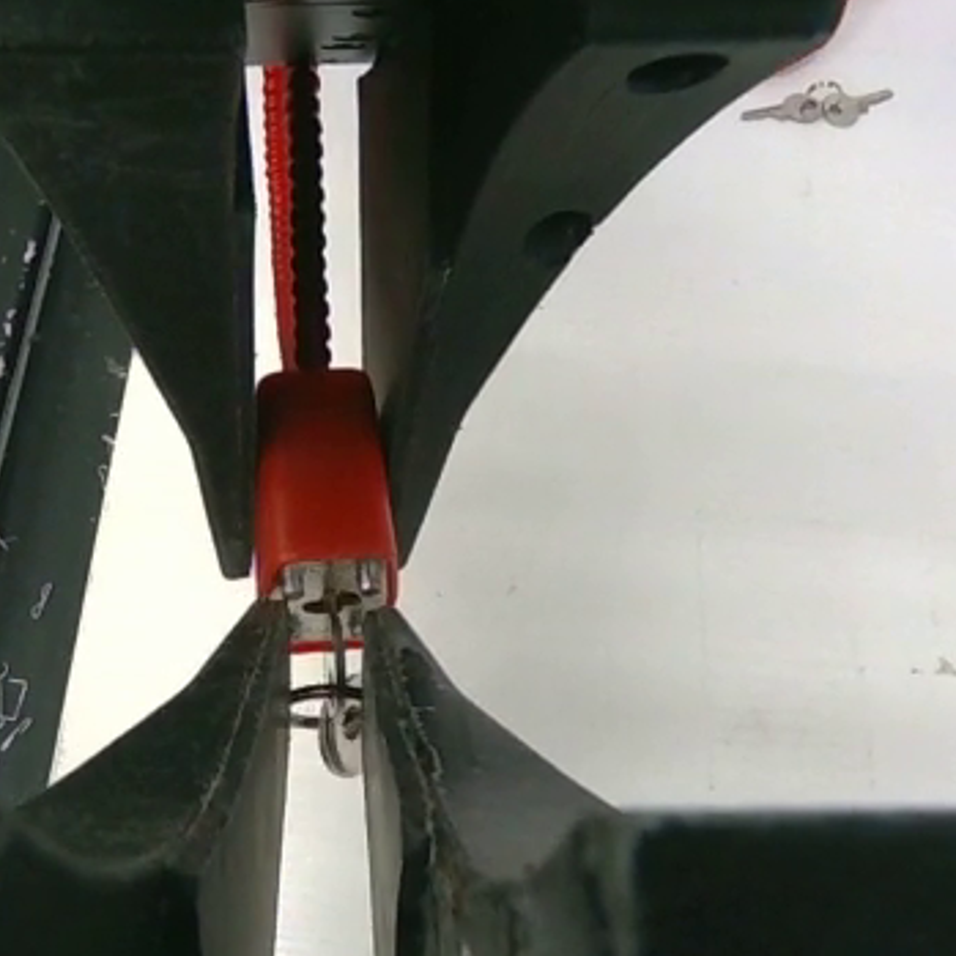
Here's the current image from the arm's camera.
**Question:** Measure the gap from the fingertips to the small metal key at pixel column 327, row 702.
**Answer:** 11 mm in a straight line.

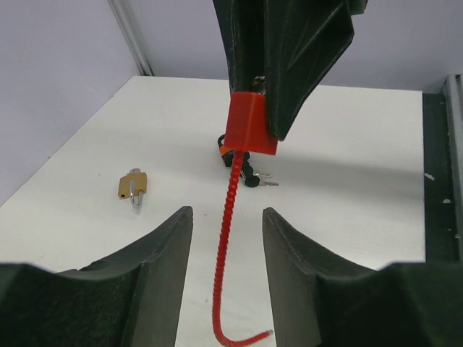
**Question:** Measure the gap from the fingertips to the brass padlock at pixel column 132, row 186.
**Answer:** 334 mm in a straight line.

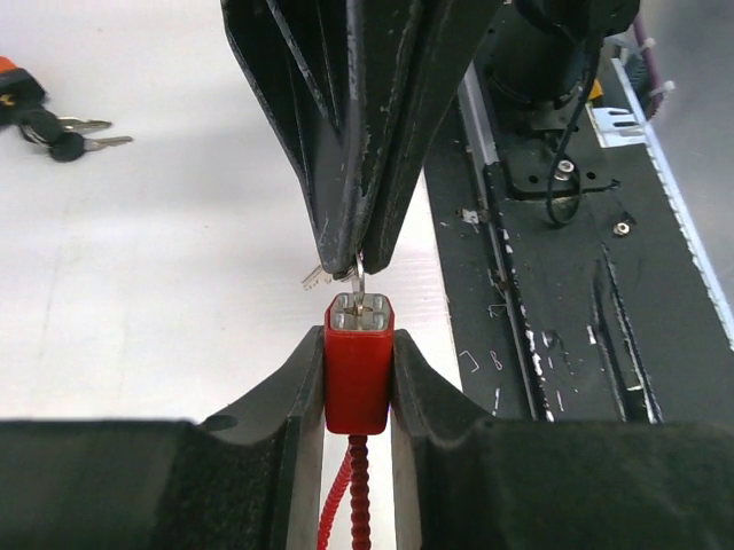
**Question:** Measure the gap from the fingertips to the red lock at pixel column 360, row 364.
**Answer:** 35 mm in a straight line.

